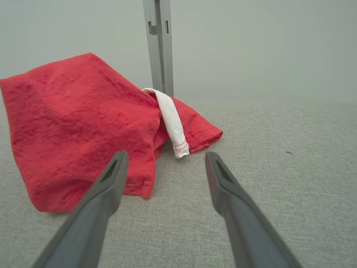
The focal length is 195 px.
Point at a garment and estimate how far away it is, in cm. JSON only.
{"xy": [76, 126], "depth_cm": 17.7}
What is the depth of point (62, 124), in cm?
17.4
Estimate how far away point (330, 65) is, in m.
0.574
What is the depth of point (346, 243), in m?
0.158
